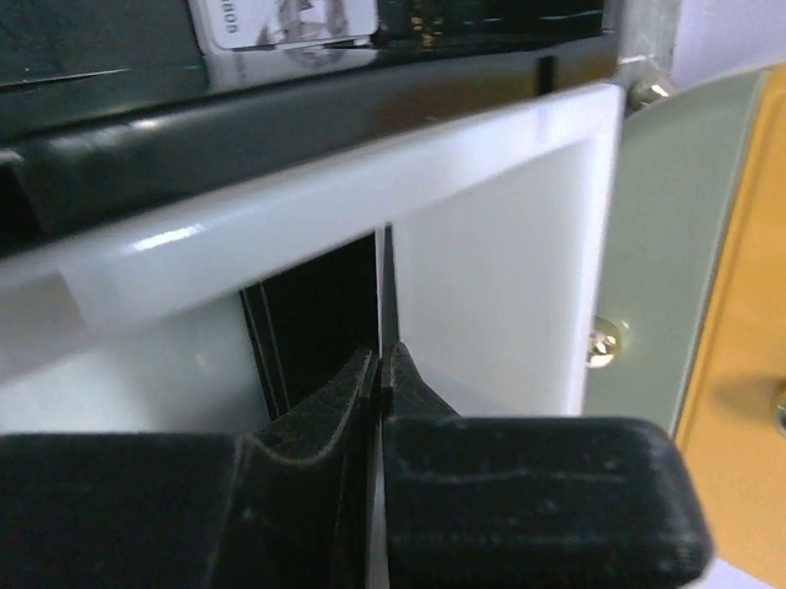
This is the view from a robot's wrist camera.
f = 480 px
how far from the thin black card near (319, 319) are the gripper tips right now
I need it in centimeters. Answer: 2.5 cm
